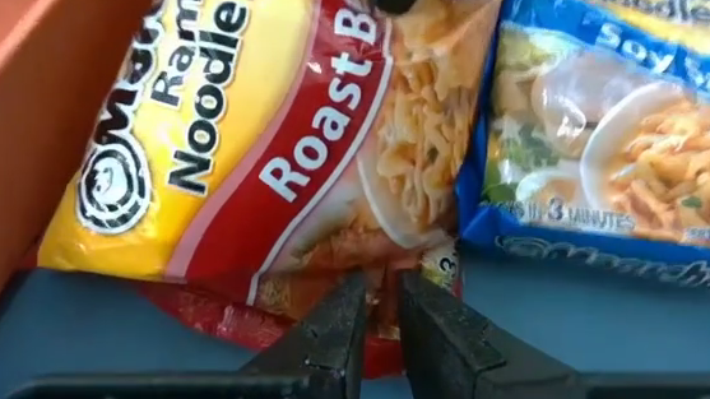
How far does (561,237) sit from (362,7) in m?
0.07

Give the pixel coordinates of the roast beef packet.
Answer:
[265,148]

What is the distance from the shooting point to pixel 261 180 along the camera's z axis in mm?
88

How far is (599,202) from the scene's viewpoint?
98 mm

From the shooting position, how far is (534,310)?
0.12 m

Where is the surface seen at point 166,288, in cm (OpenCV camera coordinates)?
(-4.9, 2.3, 10.6)

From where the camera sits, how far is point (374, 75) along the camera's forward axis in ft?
0.30

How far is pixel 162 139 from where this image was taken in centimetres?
8.6

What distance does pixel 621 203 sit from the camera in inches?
3.86

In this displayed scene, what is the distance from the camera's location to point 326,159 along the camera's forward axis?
0.294ft

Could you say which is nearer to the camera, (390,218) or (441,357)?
(441,357)

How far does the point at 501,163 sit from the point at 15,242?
13.0 cm

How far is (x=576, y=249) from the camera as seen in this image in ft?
0.33

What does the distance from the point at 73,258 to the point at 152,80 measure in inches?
1.70

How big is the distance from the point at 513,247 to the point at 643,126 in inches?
1.68

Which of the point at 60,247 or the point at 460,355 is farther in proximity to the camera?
the point at 60,247

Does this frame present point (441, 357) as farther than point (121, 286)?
No

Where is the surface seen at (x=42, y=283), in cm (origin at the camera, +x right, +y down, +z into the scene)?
(-9.3, 2.5, 11.8)
